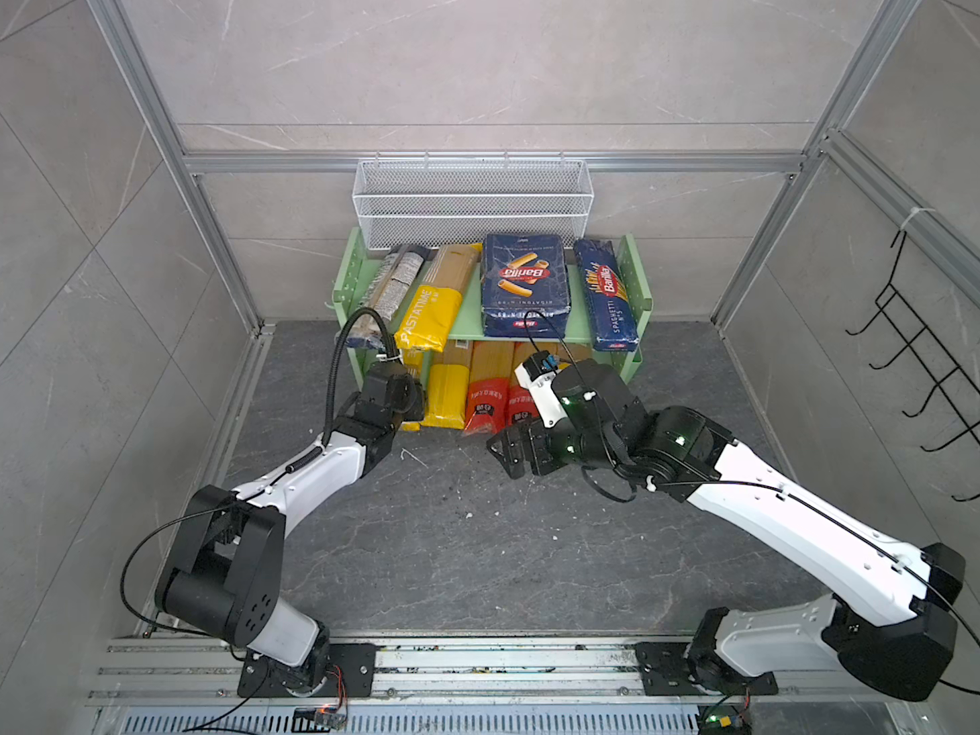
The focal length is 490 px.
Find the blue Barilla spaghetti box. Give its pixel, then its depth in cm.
(607, 297), 83.2 cm
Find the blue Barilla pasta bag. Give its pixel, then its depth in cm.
(524, 279), 82.7 cm
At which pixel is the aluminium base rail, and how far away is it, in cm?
(584, 664), 76.5 cm
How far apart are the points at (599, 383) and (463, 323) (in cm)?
39.9
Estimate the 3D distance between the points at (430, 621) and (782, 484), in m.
0.585
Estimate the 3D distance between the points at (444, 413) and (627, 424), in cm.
41.9
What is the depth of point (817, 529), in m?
0.424
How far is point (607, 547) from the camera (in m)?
0.876
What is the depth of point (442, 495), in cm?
94.0
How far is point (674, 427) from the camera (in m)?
0.481
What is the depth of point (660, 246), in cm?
109.8
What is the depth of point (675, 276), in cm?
116.9
